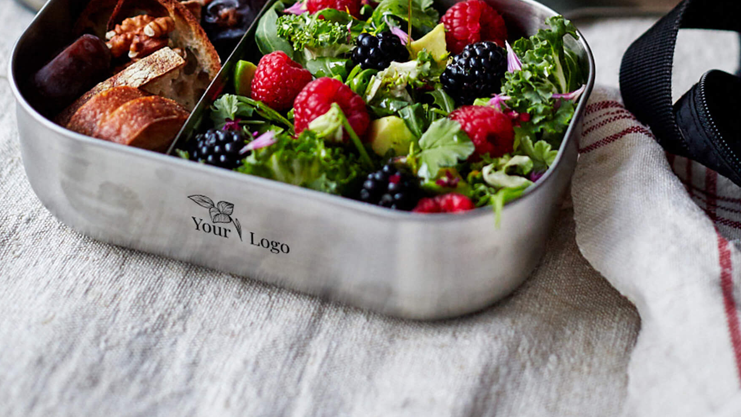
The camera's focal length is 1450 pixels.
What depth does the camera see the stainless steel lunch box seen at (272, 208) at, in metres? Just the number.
0.448
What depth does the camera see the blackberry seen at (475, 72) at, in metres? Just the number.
0.491
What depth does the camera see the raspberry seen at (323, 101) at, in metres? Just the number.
0.478
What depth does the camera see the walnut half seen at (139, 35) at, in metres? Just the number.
0.525
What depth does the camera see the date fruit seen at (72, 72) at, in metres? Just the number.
0.501
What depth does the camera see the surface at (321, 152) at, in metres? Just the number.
0.460
